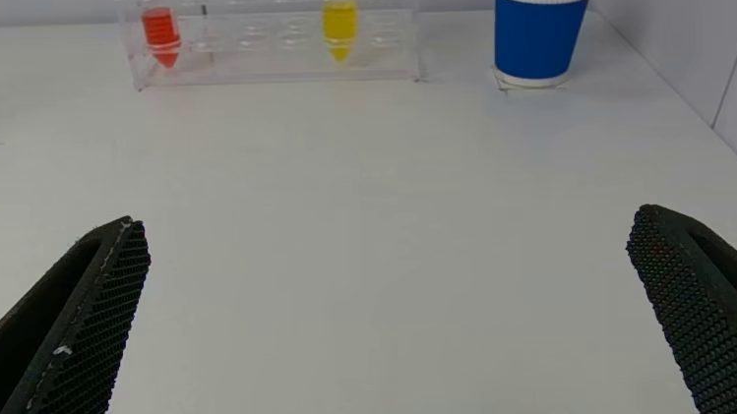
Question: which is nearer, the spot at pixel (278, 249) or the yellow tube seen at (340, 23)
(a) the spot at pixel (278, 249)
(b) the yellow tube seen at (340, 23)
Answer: (a) the spot at pixel (278, 249)

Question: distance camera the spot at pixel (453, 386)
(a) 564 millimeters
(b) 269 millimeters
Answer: (b) 269 millimeters

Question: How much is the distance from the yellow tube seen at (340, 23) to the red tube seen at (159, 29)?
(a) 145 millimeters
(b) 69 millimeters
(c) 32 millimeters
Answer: (a) 145 millimeters

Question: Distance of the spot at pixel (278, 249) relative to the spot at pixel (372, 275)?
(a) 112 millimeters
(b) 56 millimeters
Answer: (b) 56 millimeters

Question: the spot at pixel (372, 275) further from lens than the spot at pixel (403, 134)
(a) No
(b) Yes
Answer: (a) No

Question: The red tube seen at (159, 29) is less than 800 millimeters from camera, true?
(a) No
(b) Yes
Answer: (b) Yes

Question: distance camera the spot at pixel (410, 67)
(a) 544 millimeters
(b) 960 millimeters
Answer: (a) 544 millimeters

